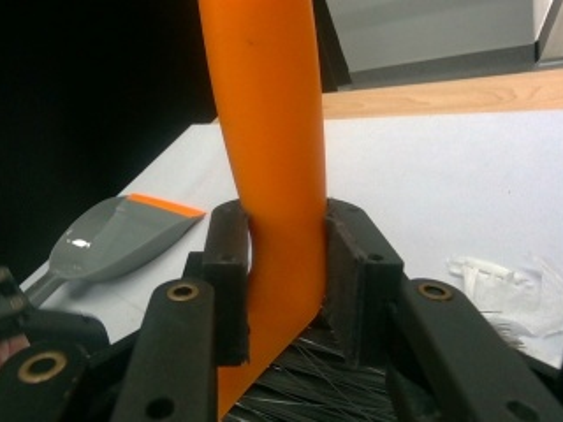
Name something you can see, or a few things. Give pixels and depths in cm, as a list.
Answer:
- dustpan (116,232): 48.0 cm
- handle (271,132): 8.6 cm

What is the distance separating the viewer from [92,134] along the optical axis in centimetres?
62.3

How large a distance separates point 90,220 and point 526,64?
1.790 m

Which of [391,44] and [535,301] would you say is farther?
[391,44]

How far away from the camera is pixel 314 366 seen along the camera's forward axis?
0.239 meters

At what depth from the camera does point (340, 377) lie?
0.748 feet

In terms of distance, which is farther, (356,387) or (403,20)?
(403,20)

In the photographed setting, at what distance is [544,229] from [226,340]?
0.243 m

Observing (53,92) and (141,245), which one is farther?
(53,92)

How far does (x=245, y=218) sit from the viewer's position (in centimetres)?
9.6

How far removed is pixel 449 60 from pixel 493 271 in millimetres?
1803

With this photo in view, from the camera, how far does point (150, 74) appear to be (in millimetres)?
689

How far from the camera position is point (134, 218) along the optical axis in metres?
0.482

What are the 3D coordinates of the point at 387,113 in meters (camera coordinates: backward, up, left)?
(-0.461, 0.115, -0.124)

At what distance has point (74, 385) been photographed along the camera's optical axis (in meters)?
0.051

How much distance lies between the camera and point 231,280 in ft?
0.247

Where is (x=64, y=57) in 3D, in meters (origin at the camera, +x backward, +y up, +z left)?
(-0.577, 0.245, 0.344)

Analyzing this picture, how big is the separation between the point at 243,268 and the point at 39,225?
62.8cm
